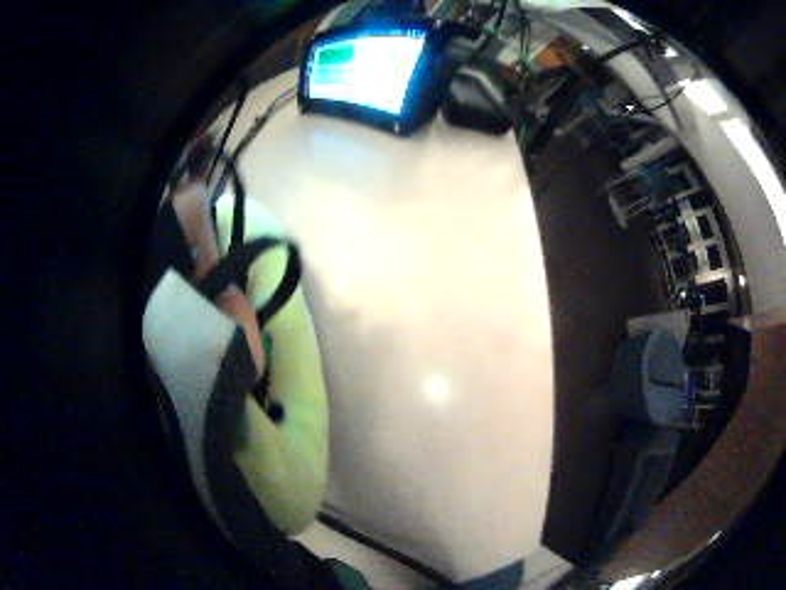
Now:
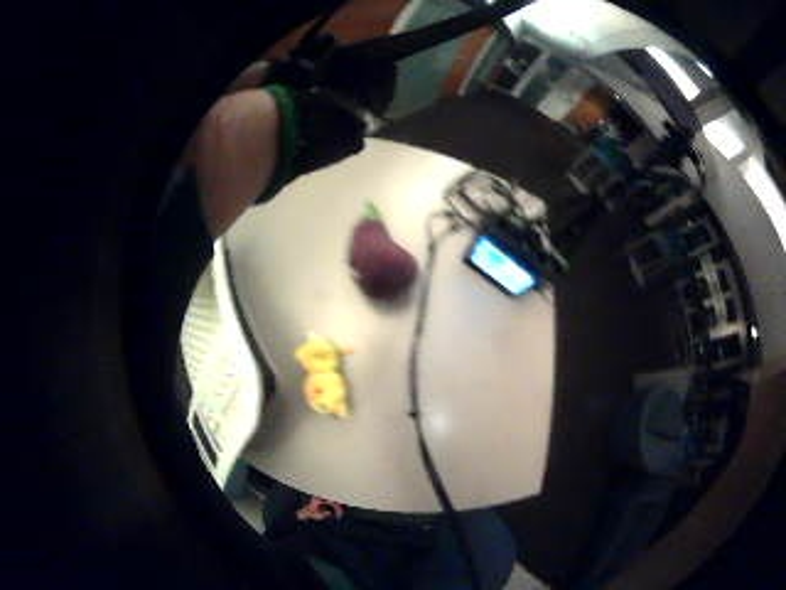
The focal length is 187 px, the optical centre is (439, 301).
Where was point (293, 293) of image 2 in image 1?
out of view
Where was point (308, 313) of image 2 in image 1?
out of view
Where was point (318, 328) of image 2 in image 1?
out of view
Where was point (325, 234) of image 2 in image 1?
out of view
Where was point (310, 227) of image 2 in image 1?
out of view
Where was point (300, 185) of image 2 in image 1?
out of view
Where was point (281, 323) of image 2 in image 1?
out of view
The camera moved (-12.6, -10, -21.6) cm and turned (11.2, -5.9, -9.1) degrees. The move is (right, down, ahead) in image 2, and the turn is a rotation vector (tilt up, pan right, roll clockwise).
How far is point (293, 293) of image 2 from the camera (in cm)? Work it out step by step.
Same point in image 1: out of view, so can't triangulate
Depth by eye ≈ 25.9 cm
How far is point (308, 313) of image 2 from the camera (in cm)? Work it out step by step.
Same point in image 1: out of view, so can't triangulate
Depth by eye ≈ 25.7 cm
